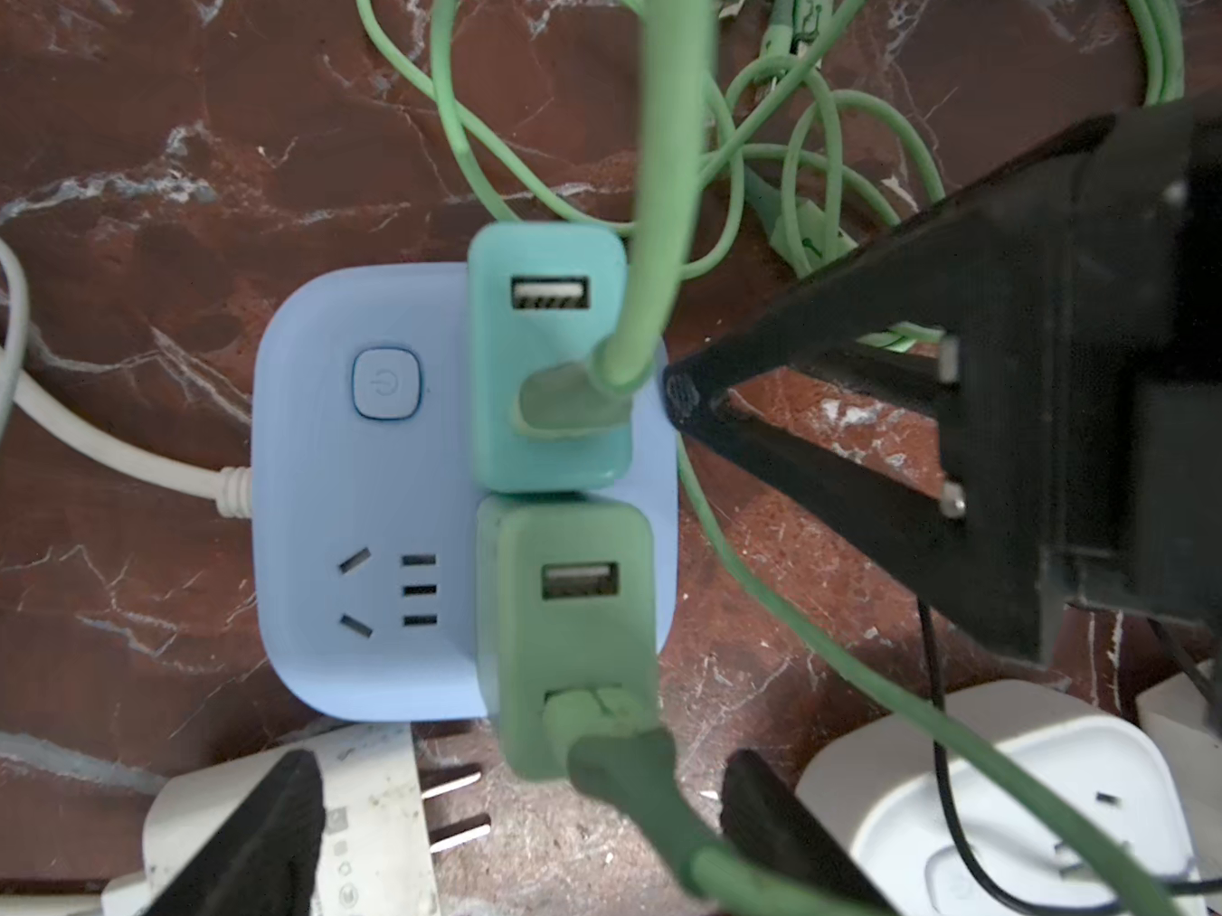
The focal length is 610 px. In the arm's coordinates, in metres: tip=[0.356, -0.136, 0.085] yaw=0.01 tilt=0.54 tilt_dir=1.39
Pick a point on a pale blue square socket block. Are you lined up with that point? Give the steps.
Pale blue square socket block: at (317, 503)
Going straight down, the gripper lands at: (518, 793)
Offset right in the picture ~ -0.040 m
Offset up in the picture ~ 0.040 m
Picture right, in the arm's axes = (cos(yaw), sin(yaw)) = (cos(0.01), sin(0.01)) = (1.000, 0.010)
Picture up, in the arm's axes = (-sin(yaw), cos(yaw)) = (-0.010, 1.000)
Move = offset right * picture right + offset up * picture up = -0.040 * (1.000, 0.010) + 0.040 * (-0.010, 1.000) = (-0.040, 0.040) m
New position = tip + move = (0.356, -0.136) + (-0.040, 0.040) = (0.316, -0.096) m
Distance to move = sqrt((-0.040)**2 + 0.040**2) = 0.057 m
Lined up (within 0.02 m)? 0.057 >= 0.02, so no
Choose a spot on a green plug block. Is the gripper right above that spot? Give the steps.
Green plug block: at (524, 643)
Going straight down, the gripper lands at: (518, 793)
Offset right in the picture ~ 0.001 m
Offset up in the picture ~ 0.021 m
Picture right, in the arm's axes = (cos(yaw), sin(yaw)) = (cos(0.01), sin(0.01)) = (1.000, 0.010)
Picture up, in the arm's axes = (-sin(yaw), cos(yaw)) = (-0.010, 1.000)
Move = offset right * picture right + offset up * picture up = 0.001 * (1.000, 0.010) + 0.021 * (-0.010, 1.000) = (0.001, 0.021) m
New position = tip + move = (0.356, -0.136) + (0.001, 0.021) = (0.357, -0.115) m
Distance to move = sqrt(0.001**2 + 0.021**2) = 0.021 m
Lined up (within 0.02 m)? 0.021 >= 0.02, so no
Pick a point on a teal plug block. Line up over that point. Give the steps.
Teal plug block: at (506, 360)
Going straight down, the gripper lands at: (518, 793)
Offset right in the picture ~ -0.001 m
Offset up in the picture ~ 0.062 m
Picture right, in the arm's axes = (cos(yaw), sin(yaw)) = (cos(0.01), sin(0.01)) = (1.000, 0.010)
Picture up, in the arm's axes = (-sin(yaw), cos(yaw)) = (-0.010, 1.000)
Move = offset right * picture right + offset up * picture up = -0.001 * (1.000, 0.010) + 0.062 * (-0.010, 1.000) = (-0.002, 0.062) m
New position = tip + move = (0.356, -0.136) + (-0.002, 0.062) = (0.354, -0.074) m
Distance to move = sqrt((-0.002)**2 + 0.062**2) = 0.062 m
Lined up before moving (within 0.02 m)? 0.062 >= 0.02, so no
